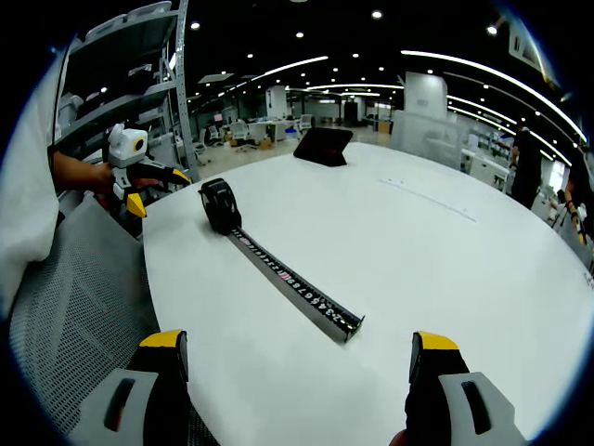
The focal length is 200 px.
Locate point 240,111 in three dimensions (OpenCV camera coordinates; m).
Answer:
(-1.758, -3.729, 4.806)

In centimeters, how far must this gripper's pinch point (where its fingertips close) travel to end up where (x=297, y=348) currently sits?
5.7

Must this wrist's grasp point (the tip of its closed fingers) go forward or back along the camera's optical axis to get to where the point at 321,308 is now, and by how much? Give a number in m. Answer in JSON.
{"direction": "forward", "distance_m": 0.057}

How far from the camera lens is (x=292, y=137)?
4.325m

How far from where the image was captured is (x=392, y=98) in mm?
4243

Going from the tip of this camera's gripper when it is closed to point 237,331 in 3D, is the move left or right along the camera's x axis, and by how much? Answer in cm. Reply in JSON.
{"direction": "left", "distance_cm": 6.8}

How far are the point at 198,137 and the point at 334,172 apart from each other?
543.5cm

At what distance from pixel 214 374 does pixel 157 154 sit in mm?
1188

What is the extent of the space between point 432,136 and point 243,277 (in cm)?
120.8

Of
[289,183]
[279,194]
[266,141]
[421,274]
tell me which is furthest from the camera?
[266,141]

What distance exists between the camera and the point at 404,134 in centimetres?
95.1

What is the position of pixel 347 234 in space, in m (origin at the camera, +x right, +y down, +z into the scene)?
(0.075, -0.003, 0.305)

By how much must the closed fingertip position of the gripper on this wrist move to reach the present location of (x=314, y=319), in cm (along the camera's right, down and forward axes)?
(1.0, 2.1, 5.8)

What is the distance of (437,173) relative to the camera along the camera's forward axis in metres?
0.624

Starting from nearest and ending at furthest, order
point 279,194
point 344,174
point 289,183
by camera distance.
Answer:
point 279,194 < point 289,183 < point 344,174

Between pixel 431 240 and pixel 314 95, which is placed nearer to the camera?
pixel 431 240

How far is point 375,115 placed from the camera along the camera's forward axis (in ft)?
15.607

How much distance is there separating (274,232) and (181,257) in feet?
0.515

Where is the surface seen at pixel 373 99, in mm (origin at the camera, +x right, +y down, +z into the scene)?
(2248, -4165, 4638)

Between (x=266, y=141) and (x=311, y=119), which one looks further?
(x=311, y=119)

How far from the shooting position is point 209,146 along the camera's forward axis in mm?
4173

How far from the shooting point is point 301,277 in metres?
0.221

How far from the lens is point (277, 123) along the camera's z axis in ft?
12.277

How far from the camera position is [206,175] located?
8.660 feet

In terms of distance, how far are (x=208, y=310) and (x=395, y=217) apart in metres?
0.345

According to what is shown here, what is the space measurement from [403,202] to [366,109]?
20.290 ft
